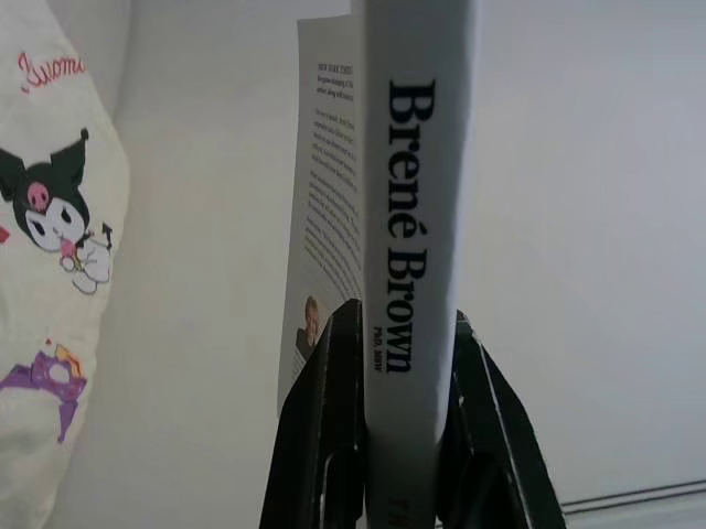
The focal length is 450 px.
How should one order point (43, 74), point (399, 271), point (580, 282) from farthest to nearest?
point (580, 282) → point (43, 74) → point (399, 271)

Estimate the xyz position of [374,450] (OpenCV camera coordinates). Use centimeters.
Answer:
(0.2, 2.8, 6.9)

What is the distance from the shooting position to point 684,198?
3.126 ft

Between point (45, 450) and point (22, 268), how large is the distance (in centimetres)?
21.9

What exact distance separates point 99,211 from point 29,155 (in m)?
0.159

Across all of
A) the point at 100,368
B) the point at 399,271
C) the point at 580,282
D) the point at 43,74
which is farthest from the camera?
the point at 580,282

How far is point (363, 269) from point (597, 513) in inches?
32.83

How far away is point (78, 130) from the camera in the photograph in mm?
658

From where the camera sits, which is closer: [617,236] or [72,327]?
[72,327]

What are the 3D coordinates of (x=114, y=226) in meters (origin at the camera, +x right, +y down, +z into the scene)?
(-0.401, -0.061, 0.743)

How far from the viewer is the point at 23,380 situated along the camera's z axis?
0.521 metres

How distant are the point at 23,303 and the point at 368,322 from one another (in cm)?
61.5

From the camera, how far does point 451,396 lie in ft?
0.236

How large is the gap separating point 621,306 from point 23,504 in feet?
3.065

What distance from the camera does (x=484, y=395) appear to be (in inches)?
2.82

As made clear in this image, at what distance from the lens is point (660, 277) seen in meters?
0.862

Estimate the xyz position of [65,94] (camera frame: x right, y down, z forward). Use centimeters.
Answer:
(-40.3, -23.2, 62.3)

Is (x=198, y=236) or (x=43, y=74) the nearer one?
(x=43, y=74)

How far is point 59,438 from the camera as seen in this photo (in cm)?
56.6

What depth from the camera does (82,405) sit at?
0.618 meters

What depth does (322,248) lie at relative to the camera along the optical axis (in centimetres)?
16.5

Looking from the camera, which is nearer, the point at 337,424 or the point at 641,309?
the point at 337,424

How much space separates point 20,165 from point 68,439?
34.8 centimetres
